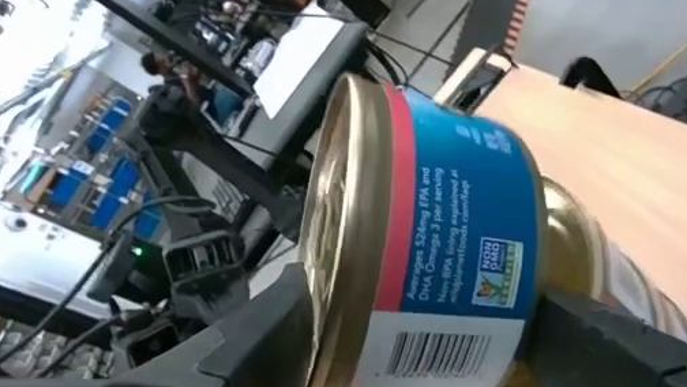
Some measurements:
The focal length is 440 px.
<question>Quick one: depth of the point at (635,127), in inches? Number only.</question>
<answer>18.8</answer>
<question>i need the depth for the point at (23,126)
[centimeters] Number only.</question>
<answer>436.4</answer>
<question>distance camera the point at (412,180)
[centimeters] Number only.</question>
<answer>8.7</answer>
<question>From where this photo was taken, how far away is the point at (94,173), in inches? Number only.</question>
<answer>181.6</answer>
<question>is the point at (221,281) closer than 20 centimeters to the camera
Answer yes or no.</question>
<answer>No.</answer>
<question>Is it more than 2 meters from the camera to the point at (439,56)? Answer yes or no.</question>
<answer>Yes.</answer>
